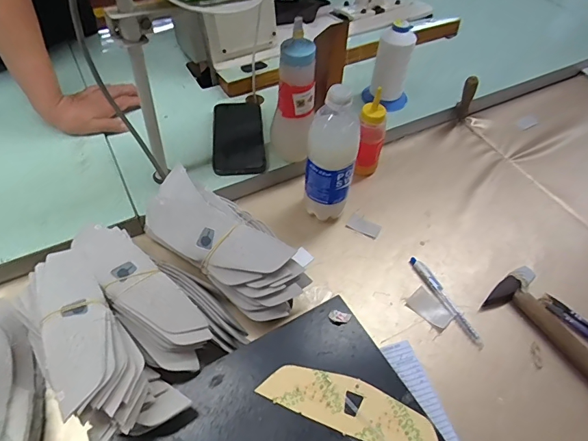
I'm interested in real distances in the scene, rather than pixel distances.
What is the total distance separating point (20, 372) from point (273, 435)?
270 mm

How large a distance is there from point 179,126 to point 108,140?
114 mm

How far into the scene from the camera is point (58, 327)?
14.85 inches

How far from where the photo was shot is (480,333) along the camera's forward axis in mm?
505

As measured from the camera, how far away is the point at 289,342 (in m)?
0.466

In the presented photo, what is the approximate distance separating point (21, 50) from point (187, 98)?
0.245 meters

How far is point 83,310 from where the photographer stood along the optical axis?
1.292ft

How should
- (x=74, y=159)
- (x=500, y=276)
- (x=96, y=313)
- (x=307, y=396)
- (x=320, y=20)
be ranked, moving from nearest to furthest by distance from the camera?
(x=96, y=313)
(x=307, y=396)
(x=500, y=276)
(x=74, y=159)
(x=320, y=20)

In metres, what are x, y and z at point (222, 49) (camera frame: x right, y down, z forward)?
(-0.129, -0.307, 0.746)

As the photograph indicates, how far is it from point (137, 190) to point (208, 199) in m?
0.153

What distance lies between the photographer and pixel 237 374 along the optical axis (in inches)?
17.51

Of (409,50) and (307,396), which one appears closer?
(307,396)

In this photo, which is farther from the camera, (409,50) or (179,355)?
(409,50)

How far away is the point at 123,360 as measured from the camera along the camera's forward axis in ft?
1.233

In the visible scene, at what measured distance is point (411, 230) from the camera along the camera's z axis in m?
0.606

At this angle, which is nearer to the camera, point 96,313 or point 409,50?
point 96,313

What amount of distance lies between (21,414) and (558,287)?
64.2cm

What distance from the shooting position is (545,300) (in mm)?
532

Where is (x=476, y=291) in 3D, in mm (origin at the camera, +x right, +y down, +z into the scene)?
(239, 93, 544)

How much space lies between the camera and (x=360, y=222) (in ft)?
1.994

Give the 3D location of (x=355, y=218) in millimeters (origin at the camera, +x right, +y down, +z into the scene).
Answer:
(91, -4, 612)

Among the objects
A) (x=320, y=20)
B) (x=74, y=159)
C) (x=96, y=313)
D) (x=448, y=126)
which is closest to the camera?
(x=96, y=313)

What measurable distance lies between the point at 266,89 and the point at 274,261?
1.339ft
